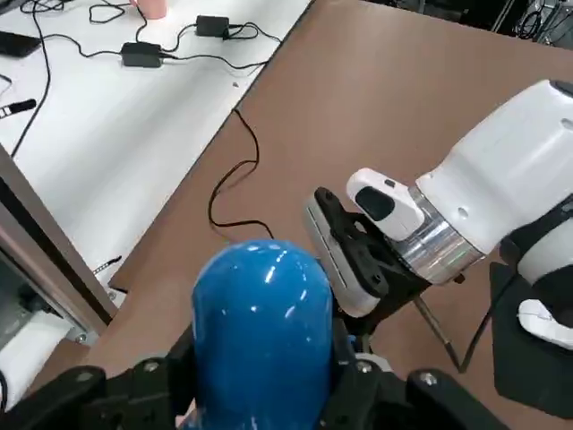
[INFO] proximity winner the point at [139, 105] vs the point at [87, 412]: point at [87, 412]
